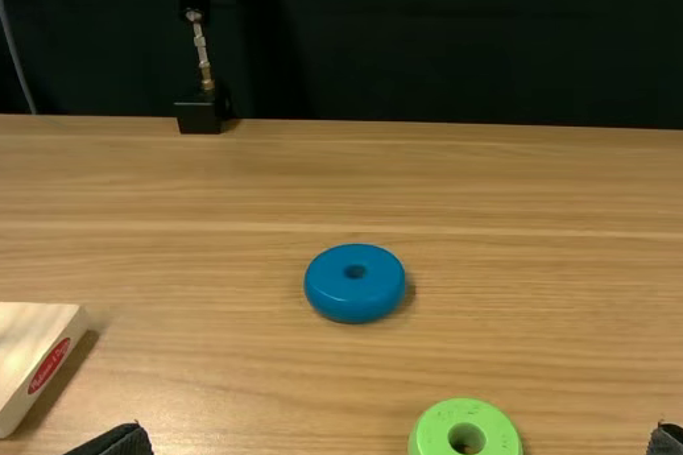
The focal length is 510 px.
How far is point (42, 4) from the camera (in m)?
0.662
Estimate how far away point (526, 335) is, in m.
0.324
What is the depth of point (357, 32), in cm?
67.3
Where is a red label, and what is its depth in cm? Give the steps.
Position in the image: (52, 363)
Endpoints: (30, 393), (68, 337)
Apparent size = sqrt((68 - 30)^2 + (393 - 337)^2) = 68 px
Actual size ≈ 3.6 cm
Distance from the camera = focal length * actual size / apparent size = 510 * 3.6 / 68 = 27.0 cm
